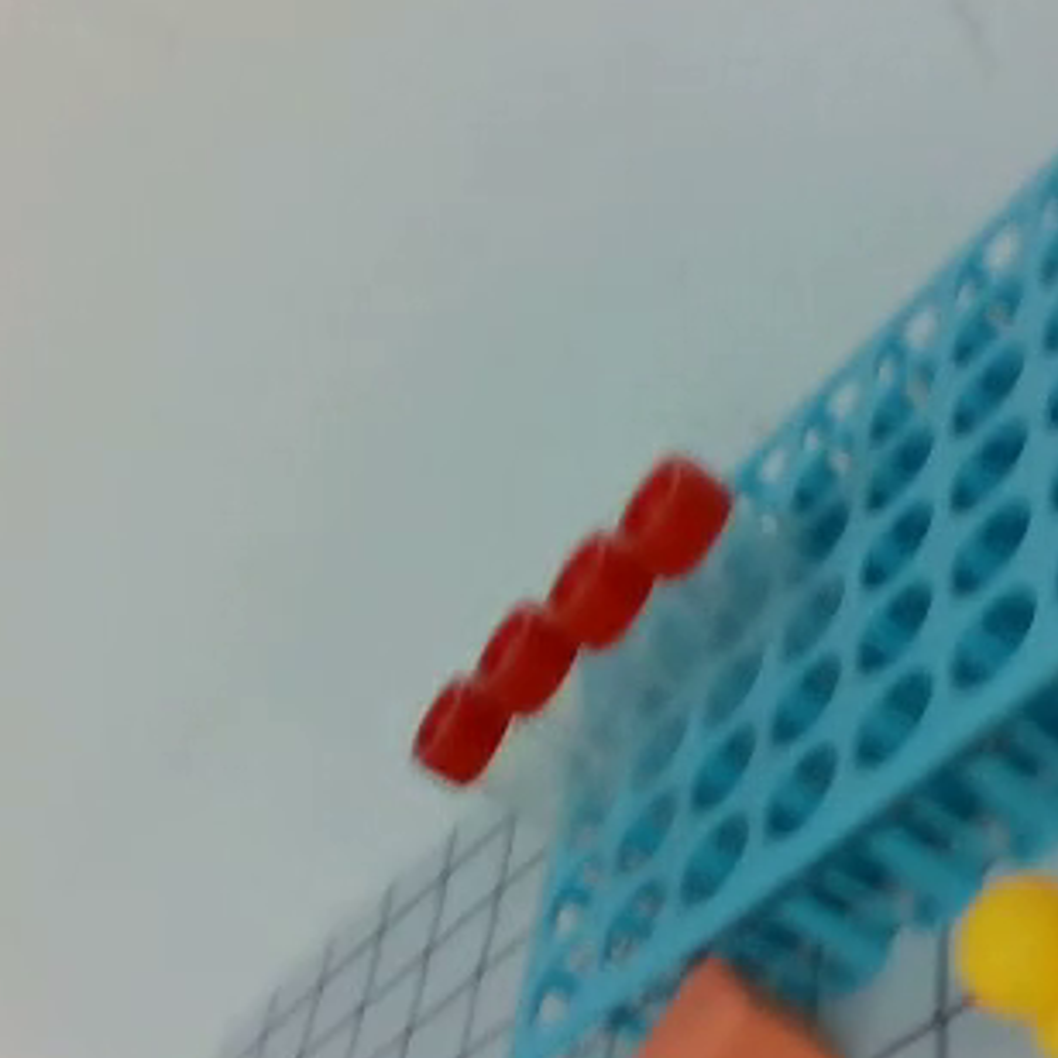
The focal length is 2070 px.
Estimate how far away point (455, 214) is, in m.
0.656
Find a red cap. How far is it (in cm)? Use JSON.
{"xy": [678, 510], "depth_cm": 53.1}
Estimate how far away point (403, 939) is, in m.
0.792
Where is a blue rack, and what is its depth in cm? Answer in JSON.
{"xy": [1045, 499], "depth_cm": 46.6}
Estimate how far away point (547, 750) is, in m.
0.582
